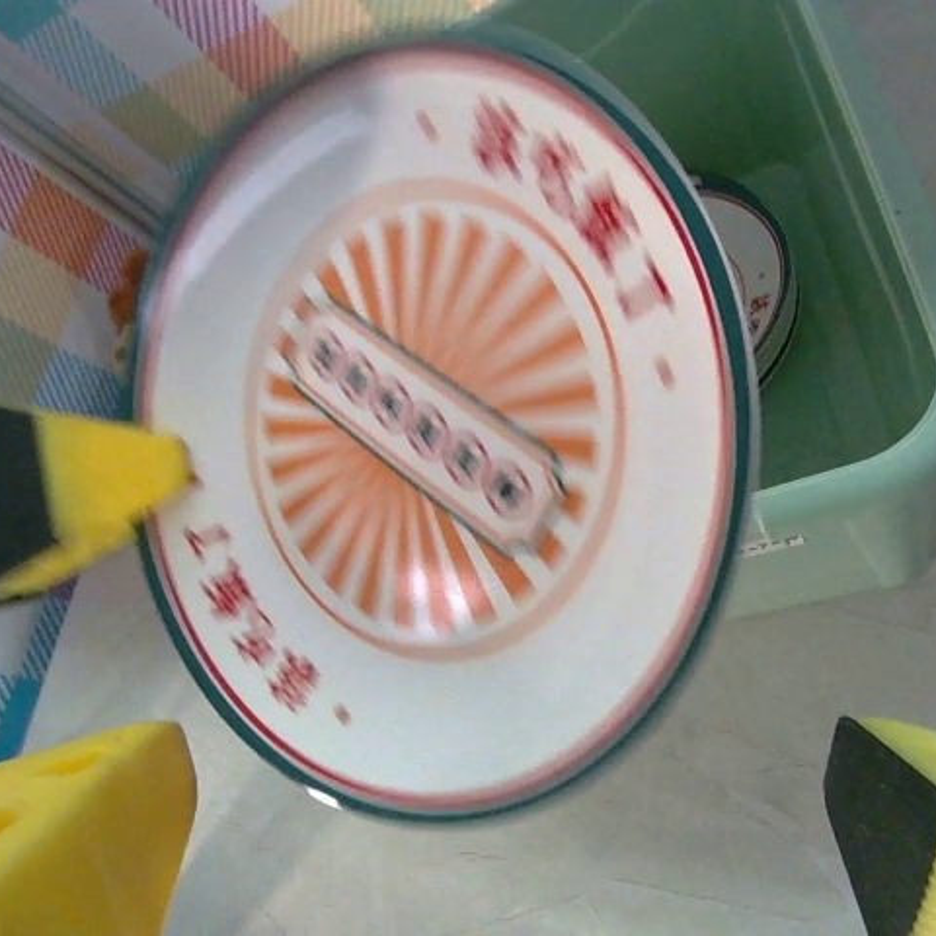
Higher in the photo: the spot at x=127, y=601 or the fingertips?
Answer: The spot at x=127, y=601.
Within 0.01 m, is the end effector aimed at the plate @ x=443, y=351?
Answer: Nope.
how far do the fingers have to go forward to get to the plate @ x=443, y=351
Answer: Approx. 0.106 m.
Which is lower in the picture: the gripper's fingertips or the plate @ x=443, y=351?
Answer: The gripper's fingertips.
